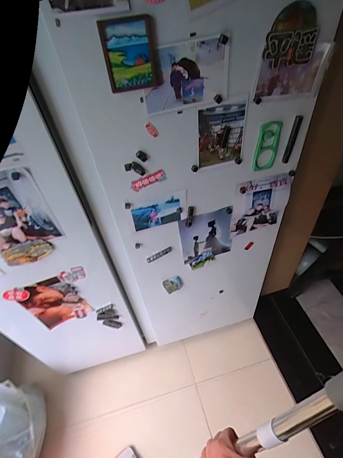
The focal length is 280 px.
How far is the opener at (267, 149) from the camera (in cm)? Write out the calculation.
Opposite edges: (272, 120), (261, 170)
Physical size ≈ 10.9 cm
Apparent size = √((272 − 261)² + (170 − 120)²) = 51 px
Depth = focal length × physical size ÷ apparent size = 280 × 10.9 ÷ 51 = 59.8 cm
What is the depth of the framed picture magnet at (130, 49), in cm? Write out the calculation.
Opposite edges: (123, 16), (134, 90)
Physical size ≈ 11.0 cm
Apparent size = √((134 − 123)² + (90 − 16)²) = 75 px
Depth = focal length × physical size ÷ apparent size = 280 × 11.0 ÷ 75 = 41.1 cm
